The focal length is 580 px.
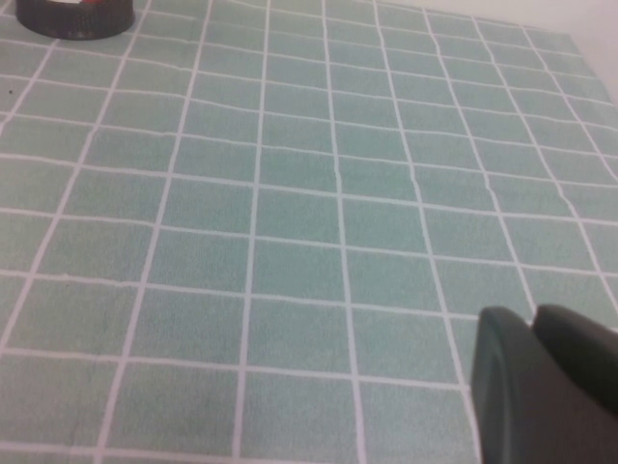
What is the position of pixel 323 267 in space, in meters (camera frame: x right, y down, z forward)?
(0.011, 0.014, 0.281)

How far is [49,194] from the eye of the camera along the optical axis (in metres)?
0.282

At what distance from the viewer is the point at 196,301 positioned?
0.252 m

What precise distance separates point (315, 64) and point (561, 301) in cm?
24.1

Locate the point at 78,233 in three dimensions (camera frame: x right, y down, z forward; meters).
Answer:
(-0.102, -0.002, 0.268)

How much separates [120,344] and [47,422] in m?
0.039

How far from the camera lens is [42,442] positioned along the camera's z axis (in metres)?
0.197

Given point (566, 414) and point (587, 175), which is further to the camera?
point (587, 175)

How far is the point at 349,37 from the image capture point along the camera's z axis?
469 millimetres

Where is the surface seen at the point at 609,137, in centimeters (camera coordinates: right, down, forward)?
(22.4, -7.3, 42.5)

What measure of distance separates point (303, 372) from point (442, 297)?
0.279 ft

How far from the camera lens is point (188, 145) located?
33.2 cm

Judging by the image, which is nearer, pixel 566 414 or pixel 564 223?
pixel 566 414

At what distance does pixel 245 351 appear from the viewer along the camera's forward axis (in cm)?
23.8

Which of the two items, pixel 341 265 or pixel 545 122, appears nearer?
pixel 341 265

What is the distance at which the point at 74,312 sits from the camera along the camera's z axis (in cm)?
23.7

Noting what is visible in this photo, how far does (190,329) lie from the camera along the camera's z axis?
24.1cm

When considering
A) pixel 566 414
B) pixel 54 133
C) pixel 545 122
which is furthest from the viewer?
pixel 545 122

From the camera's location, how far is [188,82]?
379 mm

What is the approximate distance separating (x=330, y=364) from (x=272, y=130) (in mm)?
169

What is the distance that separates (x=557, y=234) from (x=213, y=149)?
20.2 cm

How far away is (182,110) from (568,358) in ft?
0.996

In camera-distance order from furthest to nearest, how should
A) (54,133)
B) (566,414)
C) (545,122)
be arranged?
1. (545,122)
2. (54,133)
3. (566,414)
